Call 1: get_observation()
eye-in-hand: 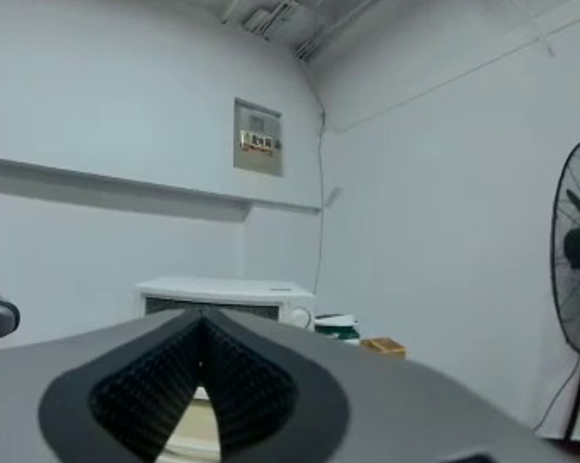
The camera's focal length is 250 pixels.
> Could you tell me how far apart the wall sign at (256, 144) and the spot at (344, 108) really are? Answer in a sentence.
As the crow flies, the wall sign at (256, 144) to the spot at (344, 108) is 0.88 meters.
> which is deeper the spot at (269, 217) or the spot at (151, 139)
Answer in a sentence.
Of the spot at (269, 217) and the spot at (151, 139), the one sitting further away is the spot at (269, 217).
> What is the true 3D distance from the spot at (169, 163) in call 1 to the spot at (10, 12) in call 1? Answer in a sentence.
The distance from the spot at (169, 163) in call 1 to the spot at (10, 12) in call 1 is 1.51 meters.
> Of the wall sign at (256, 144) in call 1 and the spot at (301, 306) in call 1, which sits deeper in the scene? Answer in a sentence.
Out of the wall sign at (256, 144) in call 1 and the spot at (301, 306) in call 1, the one further from the camera is the wall sign at (256, 144) in call 1.
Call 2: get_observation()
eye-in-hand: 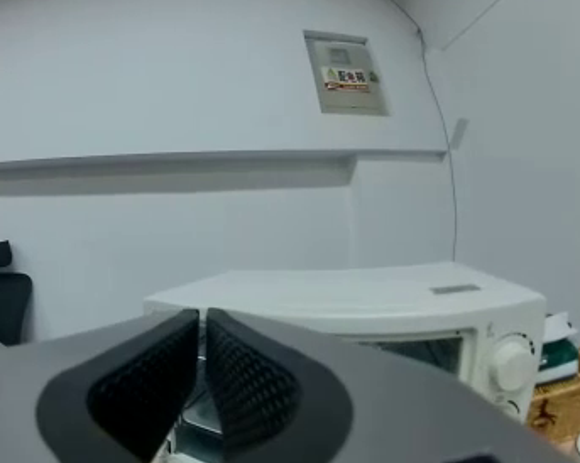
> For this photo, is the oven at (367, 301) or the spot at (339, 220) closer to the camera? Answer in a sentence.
Of the oven at (367, 301) and the spot at (339, 220), the camera is closer to the oven at (367, 301).
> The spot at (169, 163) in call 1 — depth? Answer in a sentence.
From the look of it, the spot at (169, 163) in call 1 is 1.34 meters from the camera.
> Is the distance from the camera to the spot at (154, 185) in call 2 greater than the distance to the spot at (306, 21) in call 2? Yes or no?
no
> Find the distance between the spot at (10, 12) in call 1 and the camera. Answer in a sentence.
The distance between the lens and the spot at (10, 12) in call 1 is 0.56 meters.
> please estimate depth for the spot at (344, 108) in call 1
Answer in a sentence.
From the lens, the spot at (344, 108) in call 1 is about 2.13 meters away.
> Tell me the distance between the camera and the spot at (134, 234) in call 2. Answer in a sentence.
The spot at (134, 234) in call 2 lies at roughly 1.08 meters from the camera.
